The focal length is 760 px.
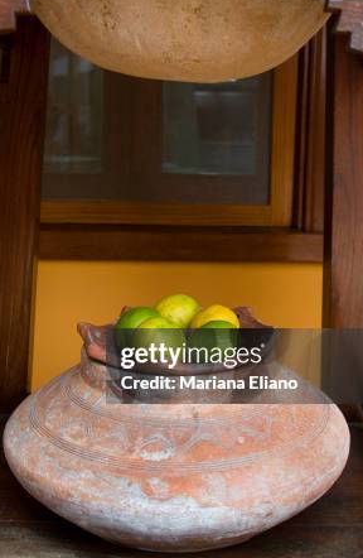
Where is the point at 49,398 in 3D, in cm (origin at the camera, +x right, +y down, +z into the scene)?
(-17, 15, 98)

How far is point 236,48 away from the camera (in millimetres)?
860

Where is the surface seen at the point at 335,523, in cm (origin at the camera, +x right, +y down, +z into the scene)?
(20, 31, 100)

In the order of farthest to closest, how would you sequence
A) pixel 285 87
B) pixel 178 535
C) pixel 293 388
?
pixel 285 87 > pixel 293 388 > pixel 178 535

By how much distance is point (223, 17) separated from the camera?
0.82m

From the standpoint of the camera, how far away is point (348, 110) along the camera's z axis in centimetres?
125

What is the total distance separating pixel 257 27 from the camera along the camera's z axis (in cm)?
84

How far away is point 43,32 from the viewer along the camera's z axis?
119 centimetres

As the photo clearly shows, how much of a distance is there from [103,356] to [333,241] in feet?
1.70

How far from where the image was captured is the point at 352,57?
4.05 ft

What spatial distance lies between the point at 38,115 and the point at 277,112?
0.71 metres

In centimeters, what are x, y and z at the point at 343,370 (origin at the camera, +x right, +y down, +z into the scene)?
(29, 16, 136)

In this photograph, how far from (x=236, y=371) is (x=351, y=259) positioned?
1.44 ft

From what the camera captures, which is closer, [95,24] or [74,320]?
[95,24]

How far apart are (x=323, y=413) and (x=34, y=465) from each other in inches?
14.5

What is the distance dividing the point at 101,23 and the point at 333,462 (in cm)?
58

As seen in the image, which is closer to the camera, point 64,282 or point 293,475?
point 293,475

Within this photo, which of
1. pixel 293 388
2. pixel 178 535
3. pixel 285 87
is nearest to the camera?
pixel 178 535

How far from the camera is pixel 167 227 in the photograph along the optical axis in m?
1.76

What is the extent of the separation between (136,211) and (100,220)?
9 cm

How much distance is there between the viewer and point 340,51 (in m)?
1.21

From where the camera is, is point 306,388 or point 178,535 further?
point 306,388

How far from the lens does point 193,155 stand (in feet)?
5.84
